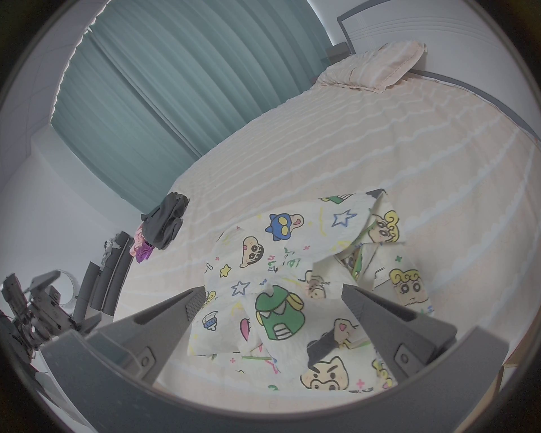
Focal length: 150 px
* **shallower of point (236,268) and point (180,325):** point (180,325)
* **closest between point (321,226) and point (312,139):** point (321,226)
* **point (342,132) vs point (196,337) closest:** point (196,337)
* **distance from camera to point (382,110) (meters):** 0.285
